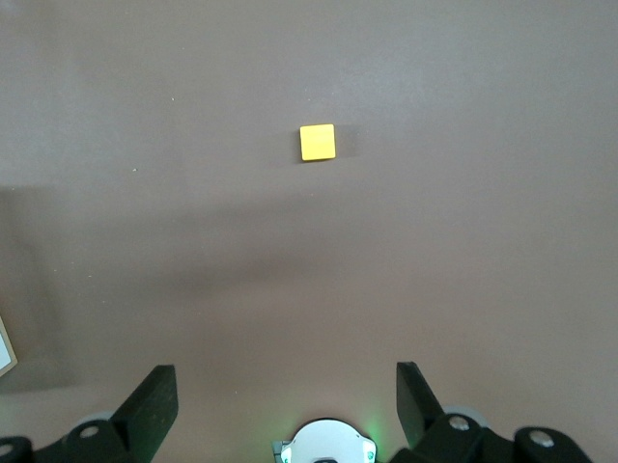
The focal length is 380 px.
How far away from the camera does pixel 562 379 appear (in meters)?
0.693

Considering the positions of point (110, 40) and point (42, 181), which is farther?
point (42, 181)

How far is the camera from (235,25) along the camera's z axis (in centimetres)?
56.3

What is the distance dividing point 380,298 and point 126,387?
52.6 cm

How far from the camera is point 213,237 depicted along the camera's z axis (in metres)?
0.648

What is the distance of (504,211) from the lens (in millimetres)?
620

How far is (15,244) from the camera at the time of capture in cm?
66.2

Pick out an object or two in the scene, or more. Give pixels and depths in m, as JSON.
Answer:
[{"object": "block", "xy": [317, 142], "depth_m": 0.569}]

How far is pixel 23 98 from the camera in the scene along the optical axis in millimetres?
600

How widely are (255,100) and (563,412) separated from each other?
806 mm

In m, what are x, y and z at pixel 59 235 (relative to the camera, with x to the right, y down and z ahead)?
(-0.446, 0.005, 0.656)

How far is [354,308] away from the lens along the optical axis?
2.204ft

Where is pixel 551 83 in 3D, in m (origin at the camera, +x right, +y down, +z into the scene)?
(0.370, -0.230, 0.569)

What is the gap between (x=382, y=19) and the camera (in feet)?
1.820

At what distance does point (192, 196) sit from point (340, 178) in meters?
0.250

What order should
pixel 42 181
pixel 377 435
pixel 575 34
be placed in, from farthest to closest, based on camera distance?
pixel 377 435 → pixel 42 181 → pixel 575 34

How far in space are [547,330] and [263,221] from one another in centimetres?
54.6

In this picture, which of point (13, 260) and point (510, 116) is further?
point (13, 260)
